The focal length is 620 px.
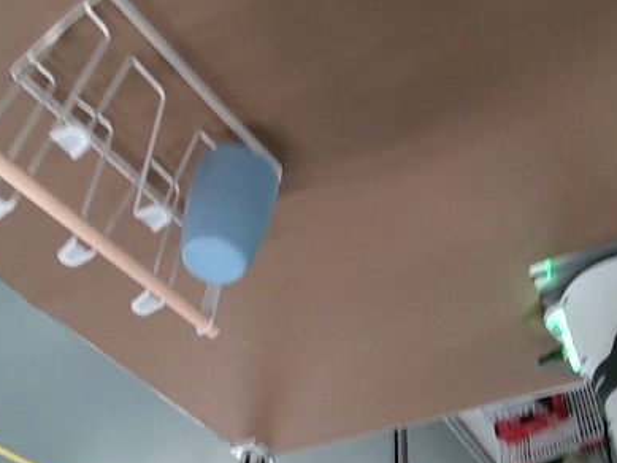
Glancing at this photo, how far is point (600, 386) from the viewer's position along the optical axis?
2.043 feet

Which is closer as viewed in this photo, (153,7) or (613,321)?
(153,7)

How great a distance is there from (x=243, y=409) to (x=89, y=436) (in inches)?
88.24

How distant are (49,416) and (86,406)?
0.22 m

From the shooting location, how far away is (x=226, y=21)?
51.9cm

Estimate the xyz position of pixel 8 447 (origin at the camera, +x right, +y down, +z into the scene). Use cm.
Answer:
(-150.8, 108.7, 299.5)

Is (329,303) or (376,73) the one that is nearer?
(376,73)

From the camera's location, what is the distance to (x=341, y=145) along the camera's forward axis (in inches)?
23.48

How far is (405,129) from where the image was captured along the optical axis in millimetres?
579

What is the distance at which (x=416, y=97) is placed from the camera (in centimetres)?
55.6

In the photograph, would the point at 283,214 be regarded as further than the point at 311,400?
No

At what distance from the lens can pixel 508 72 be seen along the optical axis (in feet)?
1.75

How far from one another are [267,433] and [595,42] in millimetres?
753

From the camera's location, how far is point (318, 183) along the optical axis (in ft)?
2.07

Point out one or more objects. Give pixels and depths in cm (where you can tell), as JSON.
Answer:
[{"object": "cup", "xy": [227, 224], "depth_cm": 51.0}, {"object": "rack", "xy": [92, 88]}]

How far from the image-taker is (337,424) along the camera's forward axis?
0.96 metres

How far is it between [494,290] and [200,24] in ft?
1.44

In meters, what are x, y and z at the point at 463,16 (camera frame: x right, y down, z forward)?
(0.124, -0.170, 0.503)
